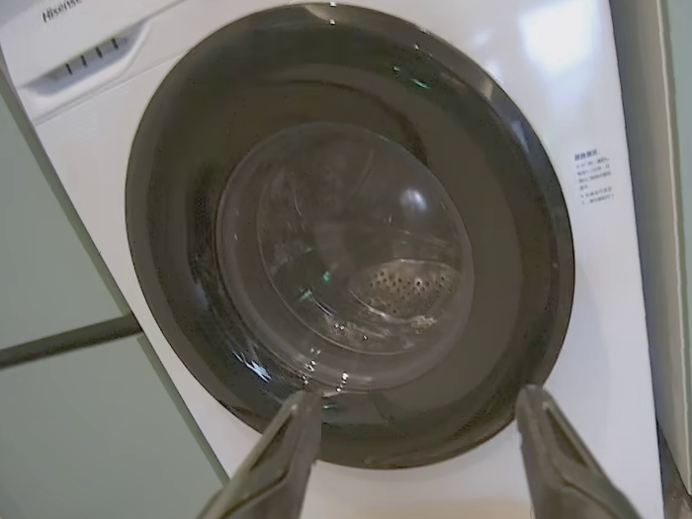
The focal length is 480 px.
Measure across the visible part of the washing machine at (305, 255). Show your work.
Physical size ≈ 60.1 cm
Opposite edges: (112, 272), (635, 227)
Size in the image = √((635 − 112)² + (272 − 227)²) = 525 px
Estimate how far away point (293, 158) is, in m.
0.507
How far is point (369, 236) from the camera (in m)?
0.540
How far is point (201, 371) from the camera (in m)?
0.596
